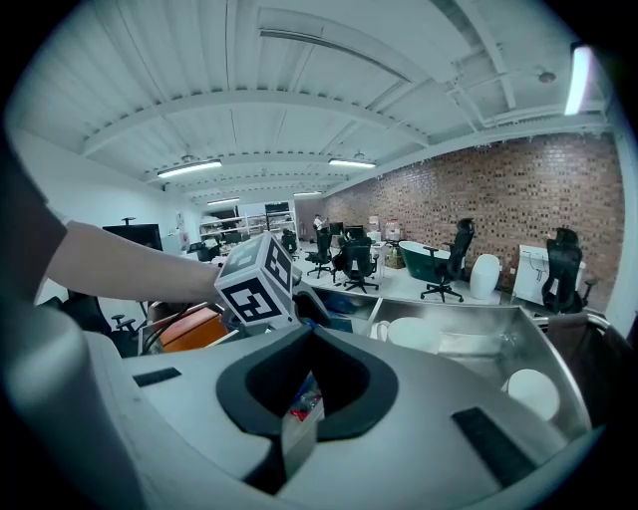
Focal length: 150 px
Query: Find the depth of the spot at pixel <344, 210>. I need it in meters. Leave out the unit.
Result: 5.35
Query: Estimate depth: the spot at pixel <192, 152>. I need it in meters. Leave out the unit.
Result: 2.02
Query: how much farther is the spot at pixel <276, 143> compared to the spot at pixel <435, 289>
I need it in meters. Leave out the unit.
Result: 0.54
